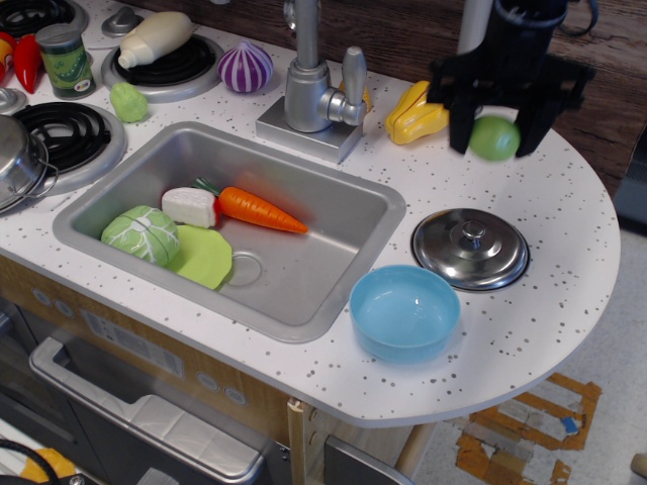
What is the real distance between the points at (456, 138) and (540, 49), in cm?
8.1
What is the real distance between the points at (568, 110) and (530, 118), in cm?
2.4
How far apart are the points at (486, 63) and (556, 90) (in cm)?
4.8
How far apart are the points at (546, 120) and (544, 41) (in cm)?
6.0
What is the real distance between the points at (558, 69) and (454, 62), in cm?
6.6
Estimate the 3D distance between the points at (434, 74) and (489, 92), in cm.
4.3
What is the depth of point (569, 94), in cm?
40.3
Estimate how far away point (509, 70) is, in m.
0.375
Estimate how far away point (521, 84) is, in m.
0.382
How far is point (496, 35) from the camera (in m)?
0.372
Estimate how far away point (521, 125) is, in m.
0.433
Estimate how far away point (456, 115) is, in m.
0.403
